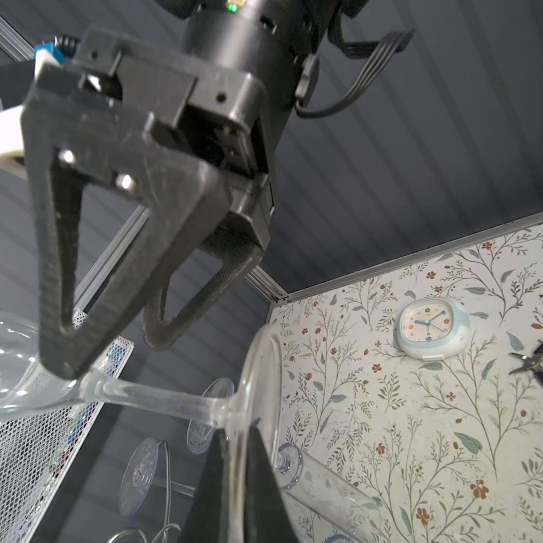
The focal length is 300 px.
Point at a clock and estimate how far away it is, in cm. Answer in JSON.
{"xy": [431, 331], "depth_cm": 49.0}
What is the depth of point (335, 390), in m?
0.59
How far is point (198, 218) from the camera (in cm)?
9.0
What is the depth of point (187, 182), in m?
0.09
